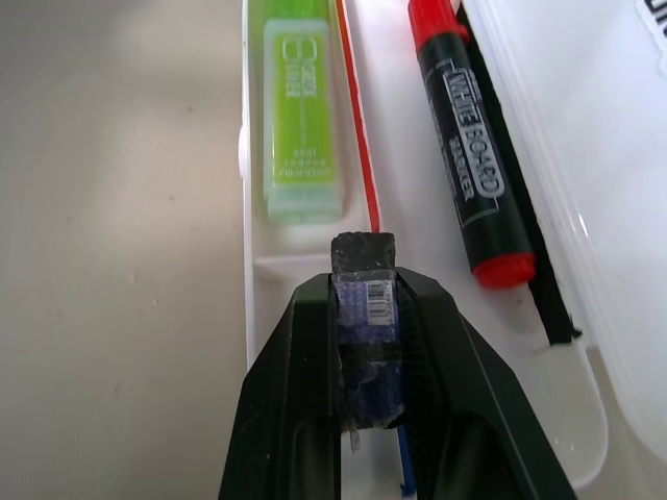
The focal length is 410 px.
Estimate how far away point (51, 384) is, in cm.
10.9
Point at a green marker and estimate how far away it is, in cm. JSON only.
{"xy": [302, 174], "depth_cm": 11.8}
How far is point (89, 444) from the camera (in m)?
0.10
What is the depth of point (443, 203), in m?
0.13
